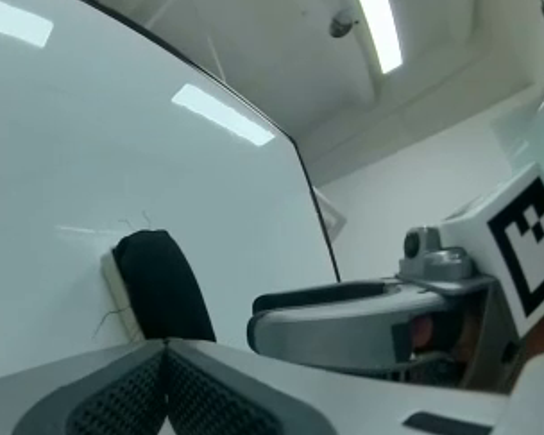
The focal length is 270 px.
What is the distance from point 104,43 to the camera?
259mm

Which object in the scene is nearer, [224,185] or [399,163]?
[224,185]

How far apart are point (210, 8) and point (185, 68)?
77.16 inches

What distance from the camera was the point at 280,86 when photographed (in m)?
2.886

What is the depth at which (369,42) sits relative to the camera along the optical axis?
8.785ft

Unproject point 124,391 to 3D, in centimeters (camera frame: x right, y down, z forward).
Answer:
(-4.3, 5.8, 6.9)

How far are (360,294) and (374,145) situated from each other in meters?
3.589

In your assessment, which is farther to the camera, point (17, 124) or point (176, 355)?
point (17, 124)

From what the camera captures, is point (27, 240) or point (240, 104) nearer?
point (27, 240)

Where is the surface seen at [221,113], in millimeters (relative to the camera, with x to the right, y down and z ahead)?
(-83, -186, 463)

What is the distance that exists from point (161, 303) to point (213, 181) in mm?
212

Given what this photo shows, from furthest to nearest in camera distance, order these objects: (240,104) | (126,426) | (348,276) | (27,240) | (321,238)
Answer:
1. (348,276)
2. (321,238)
3. (240,104)
4. (27,240)
5. (126,426)

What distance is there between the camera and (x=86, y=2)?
0.253 metres

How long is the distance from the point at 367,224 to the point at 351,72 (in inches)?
67.17

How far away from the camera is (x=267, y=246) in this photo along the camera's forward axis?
0.419 m

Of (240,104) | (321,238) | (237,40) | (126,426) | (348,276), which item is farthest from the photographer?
(348,276)

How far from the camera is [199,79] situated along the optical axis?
1.467 feet

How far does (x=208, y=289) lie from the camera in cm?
26.8

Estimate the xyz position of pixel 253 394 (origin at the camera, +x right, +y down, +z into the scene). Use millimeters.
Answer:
(-2, 50, 71)

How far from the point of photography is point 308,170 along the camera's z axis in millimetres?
3740

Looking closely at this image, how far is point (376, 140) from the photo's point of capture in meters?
3.457

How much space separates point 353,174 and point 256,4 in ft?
7.266

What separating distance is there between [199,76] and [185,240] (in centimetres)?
34.6
